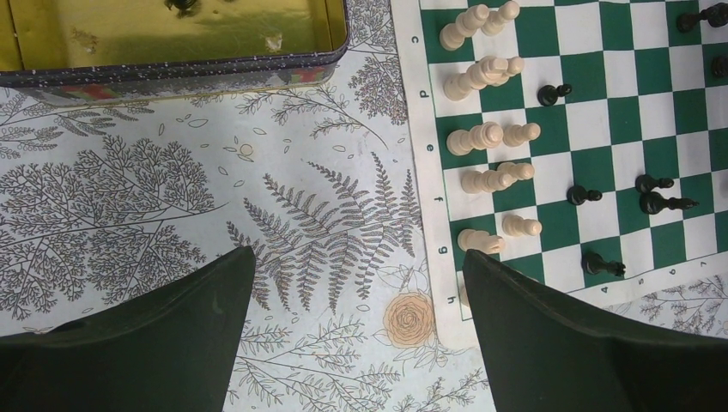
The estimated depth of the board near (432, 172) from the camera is 259 millimeters.
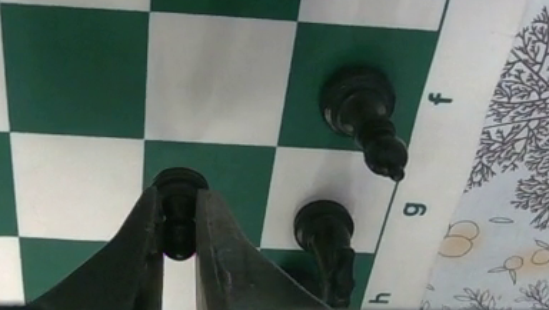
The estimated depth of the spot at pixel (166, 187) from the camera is 148 millimeters.
